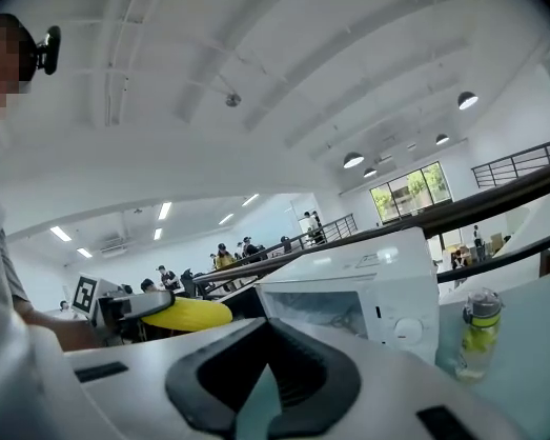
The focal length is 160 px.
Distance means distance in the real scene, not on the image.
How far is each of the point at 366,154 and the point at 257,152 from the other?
4.42m

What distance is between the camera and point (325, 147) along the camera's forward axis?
16.198ft

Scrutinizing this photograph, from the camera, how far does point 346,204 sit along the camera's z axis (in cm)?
631.8

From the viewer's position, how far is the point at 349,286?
0.24m

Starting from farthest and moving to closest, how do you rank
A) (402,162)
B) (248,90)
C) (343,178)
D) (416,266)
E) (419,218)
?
(343,178), (402,162), (248,90), (419,218), (416,266)

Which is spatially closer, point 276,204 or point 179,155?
point 179,155

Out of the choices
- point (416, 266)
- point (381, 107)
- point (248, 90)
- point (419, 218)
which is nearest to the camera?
point (416, 266)

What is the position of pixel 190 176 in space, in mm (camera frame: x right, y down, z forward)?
(-1268, -682, 2225)

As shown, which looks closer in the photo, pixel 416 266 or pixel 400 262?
pixel 416 266

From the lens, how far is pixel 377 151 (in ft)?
17.16

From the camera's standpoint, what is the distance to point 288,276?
0.38 meters

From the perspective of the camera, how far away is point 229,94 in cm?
166.0

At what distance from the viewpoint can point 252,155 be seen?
134.64 inches

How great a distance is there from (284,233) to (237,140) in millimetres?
3179

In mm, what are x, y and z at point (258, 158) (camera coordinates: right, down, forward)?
(-378, -1408, 3528)

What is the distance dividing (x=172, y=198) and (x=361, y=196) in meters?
6.51

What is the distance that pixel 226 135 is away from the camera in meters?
3.01

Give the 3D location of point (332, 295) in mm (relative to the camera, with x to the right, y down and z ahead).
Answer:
(227, 289, 556)

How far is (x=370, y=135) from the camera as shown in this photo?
4719 millimetres

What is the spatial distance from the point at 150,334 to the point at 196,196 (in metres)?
2.33

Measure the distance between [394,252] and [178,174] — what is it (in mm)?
2560

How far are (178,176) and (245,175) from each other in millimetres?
1309

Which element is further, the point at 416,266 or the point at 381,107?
the point at 381,107
